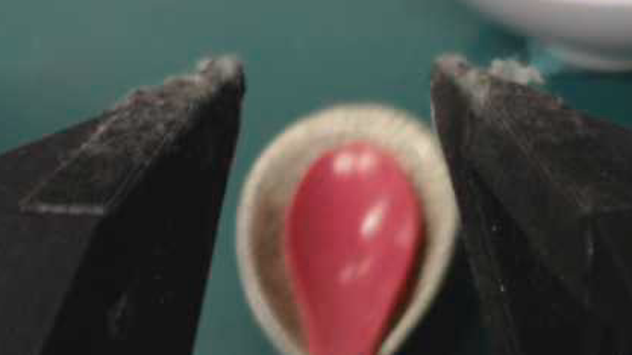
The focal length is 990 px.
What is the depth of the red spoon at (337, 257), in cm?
29.5
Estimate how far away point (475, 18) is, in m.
0.375
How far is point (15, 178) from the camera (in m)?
0.102
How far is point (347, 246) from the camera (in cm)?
28.6
